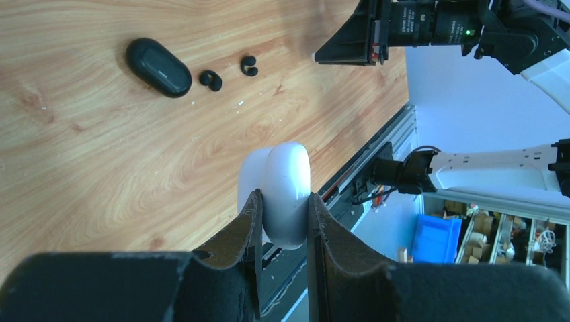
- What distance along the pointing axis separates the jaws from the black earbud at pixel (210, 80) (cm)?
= 20.8
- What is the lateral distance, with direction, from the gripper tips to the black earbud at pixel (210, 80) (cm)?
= 9.2 left
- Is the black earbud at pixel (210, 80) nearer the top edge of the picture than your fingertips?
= yes
